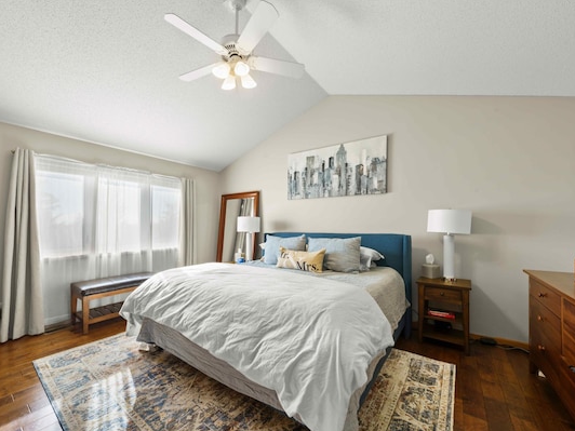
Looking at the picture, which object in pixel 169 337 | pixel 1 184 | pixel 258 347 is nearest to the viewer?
pixel 258 347

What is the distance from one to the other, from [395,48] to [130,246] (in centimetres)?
392

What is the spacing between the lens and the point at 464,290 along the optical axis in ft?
8.28

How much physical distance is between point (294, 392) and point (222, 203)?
3924 mm

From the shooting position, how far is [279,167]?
420 centimetres

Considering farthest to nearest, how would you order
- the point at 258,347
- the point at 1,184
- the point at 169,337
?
the point at 1,184, the point at 169,337, the point at 258,347

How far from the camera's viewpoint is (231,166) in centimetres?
483

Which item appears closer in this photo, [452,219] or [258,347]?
[258,347]

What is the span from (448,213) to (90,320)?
3.92 m

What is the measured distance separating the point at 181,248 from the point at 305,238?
7.15 ft

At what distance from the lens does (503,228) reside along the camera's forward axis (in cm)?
276

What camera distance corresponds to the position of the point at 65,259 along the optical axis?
3001 mm

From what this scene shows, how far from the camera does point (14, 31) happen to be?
179 centimetres

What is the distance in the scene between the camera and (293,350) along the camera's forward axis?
1347 millimetres

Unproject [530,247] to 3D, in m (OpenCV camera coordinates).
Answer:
(2.24, 0.30, 2.66)

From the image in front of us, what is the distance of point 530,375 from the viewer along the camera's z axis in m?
2.22

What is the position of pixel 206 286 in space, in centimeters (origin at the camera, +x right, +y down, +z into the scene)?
(-60, 52, 189)

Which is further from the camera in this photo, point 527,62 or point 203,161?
point 203,161

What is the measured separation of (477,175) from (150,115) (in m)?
3.65

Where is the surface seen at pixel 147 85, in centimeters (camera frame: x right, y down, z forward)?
(-145, -133, 260)

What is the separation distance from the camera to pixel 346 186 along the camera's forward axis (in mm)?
3573

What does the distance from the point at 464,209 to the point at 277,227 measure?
2.40 metres

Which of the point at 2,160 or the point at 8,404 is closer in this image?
the point at 8,404
